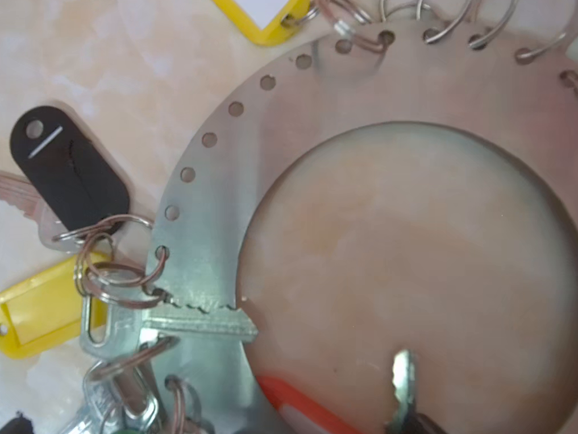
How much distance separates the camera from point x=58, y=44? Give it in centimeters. About 11.8 cm.
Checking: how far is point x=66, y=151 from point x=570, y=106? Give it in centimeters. About 14.4 cm.
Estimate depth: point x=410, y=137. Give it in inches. About 4.6 in.
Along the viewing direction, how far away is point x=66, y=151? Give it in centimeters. About 11.2 cm.
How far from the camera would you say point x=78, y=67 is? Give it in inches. About 4.6 in.
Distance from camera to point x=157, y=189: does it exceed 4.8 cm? Yes.
